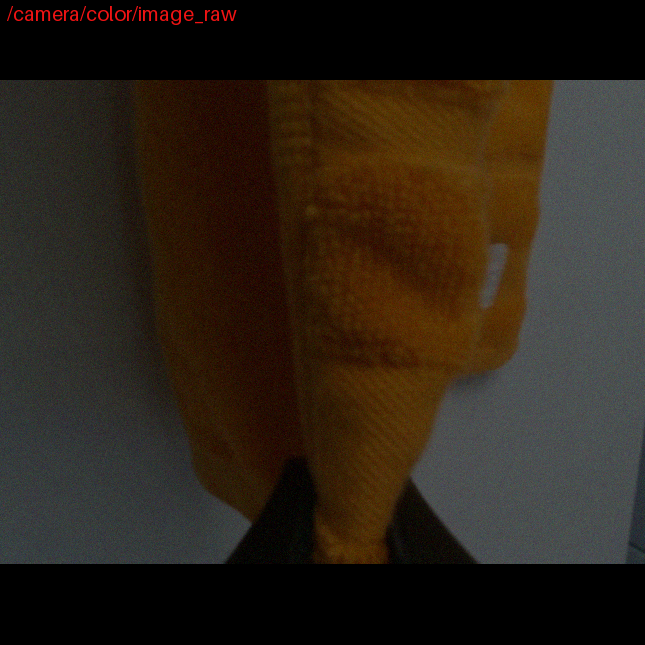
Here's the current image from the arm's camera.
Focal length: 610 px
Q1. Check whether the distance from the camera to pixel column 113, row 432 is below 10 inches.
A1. yes

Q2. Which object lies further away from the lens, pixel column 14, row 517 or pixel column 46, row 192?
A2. pixel column 14, row 517

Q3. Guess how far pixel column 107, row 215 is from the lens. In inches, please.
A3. 7.2 inches

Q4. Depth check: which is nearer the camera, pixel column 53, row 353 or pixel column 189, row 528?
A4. pixel column 53, row 353

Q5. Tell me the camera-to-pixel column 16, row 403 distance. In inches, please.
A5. 7.6 inches

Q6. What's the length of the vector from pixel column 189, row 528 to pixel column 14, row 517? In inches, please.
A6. 2.4 inches

